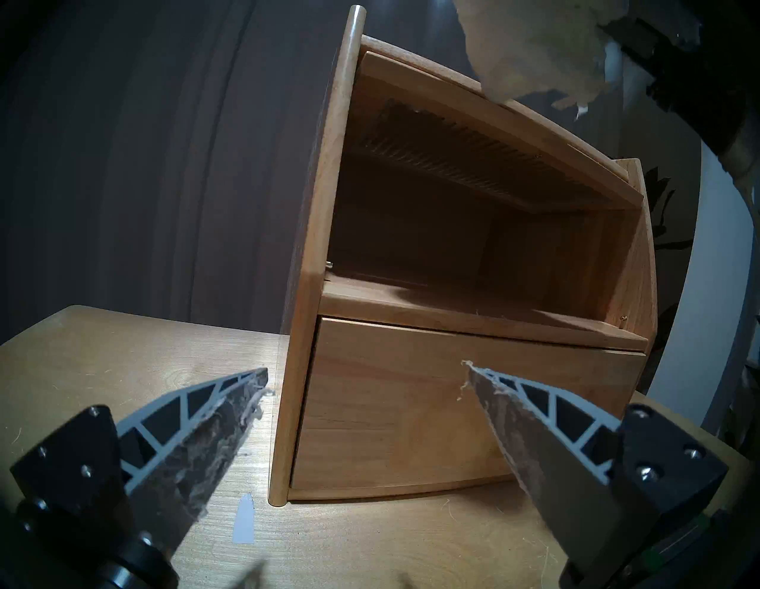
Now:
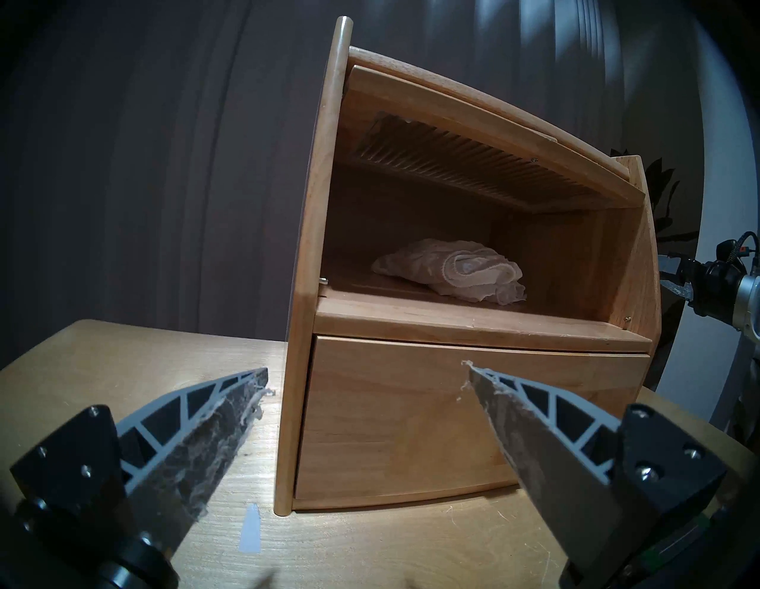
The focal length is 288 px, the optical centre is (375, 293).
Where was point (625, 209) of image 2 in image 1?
[624, 210]
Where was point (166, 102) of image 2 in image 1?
[168, 91]
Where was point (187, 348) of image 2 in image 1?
[180, 337]
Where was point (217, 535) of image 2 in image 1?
[209, 525]
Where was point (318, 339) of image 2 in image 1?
[323, 320]
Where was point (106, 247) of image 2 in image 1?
[100, 235]
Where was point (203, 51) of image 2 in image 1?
[207, 42]
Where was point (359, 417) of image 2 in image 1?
[361, 403]
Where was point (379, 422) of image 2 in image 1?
[381, 409]
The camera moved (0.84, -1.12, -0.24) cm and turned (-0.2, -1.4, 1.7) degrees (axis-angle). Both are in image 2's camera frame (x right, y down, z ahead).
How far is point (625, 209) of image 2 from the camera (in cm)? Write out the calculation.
Same point in image 1: (624, 210)
Lens distortion: too large to triangulate
Estimated depth ≈ 32.4 cm
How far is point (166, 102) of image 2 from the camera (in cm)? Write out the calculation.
Same point in image 1: (168, 91)
Lens distortion: too large to triangulate
Estimated depth ≈ 73.5 cm
